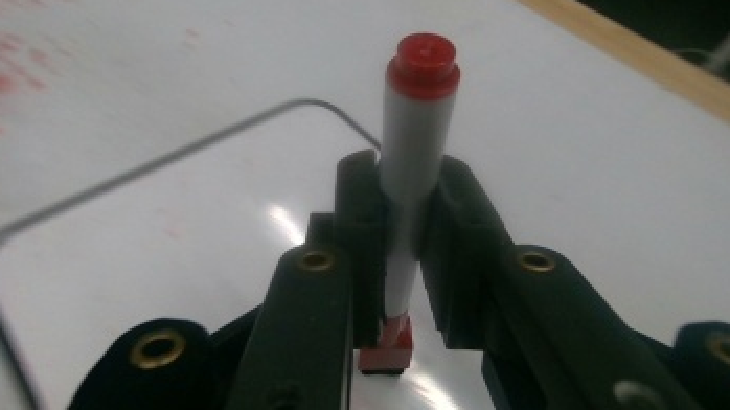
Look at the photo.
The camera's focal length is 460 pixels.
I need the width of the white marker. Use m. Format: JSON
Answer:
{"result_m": 0.011}
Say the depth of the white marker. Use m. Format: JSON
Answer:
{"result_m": 0.070}
